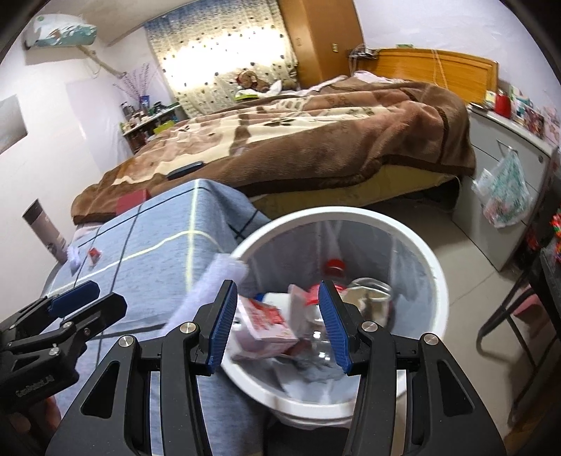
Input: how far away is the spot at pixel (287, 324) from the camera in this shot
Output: Depth: 19.9 cm.
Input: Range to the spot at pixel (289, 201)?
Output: The depth is 61.6 cm.
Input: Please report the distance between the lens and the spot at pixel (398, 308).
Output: Looks like 22.5 cm.
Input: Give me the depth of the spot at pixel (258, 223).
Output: Its depth is about 51.5 cm.
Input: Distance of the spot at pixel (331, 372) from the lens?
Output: Approximately 19.5 cm.
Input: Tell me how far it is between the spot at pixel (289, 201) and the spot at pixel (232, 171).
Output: It comes to 18.3 cm.
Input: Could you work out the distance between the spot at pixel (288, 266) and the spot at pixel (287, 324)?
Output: My estimate is 10.7 cm.
